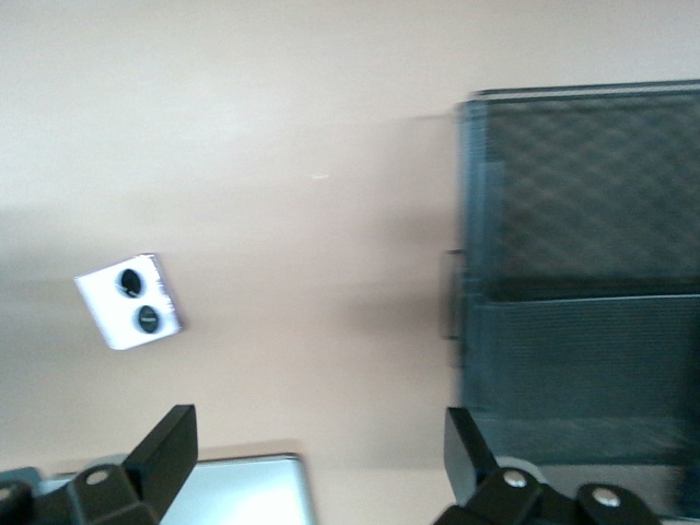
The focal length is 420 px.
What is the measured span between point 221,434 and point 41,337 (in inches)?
8.81

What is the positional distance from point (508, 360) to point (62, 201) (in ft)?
1.562

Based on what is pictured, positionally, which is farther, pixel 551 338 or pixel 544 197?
pixel 551 338

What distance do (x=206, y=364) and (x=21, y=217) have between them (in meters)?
0.240

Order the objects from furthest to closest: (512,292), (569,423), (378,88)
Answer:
(569,423)
(512,292)
(378,88)

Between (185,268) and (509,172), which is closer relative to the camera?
(509,172)

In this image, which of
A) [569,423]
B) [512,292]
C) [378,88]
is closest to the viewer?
[378,88]

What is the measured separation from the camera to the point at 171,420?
13.6 cm

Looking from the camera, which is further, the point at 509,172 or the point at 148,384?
the point at 148,384

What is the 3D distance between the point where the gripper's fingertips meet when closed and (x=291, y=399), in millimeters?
310

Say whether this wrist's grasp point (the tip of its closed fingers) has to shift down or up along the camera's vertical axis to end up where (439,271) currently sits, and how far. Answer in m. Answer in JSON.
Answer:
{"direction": "up", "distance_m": 0.052}

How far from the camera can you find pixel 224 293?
433mm

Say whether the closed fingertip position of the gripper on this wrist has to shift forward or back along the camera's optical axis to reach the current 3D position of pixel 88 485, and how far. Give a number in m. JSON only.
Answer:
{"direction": "back", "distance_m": 0.062}

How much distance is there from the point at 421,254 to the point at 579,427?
24.8cm

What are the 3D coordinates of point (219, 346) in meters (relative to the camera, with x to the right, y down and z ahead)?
(-0.141, 0.087, 0.447)

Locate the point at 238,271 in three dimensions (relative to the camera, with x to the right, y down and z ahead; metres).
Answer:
(-0.115, 0.008, 0.427)

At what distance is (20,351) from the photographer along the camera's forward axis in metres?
0.463

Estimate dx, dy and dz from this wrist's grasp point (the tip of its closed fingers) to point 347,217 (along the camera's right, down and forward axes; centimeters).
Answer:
(0.5, -10.5, 24.3)

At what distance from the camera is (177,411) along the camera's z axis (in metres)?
0.141

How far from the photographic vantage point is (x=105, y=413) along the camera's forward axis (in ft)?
1.559

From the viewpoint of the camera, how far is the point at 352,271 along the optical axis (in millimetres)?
419

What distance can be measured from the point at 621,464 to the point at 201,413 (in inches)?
16.83

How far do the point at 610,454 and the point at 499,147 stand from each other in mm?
322

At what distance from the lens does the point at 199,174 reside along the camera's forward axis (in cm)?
40.6

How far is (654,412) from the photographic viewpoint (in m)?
0.430

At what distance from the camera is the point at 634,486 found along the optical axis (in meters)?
0.358

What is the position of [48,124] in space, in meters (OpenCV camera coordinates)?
(-0.293, -0.135, 0.404)
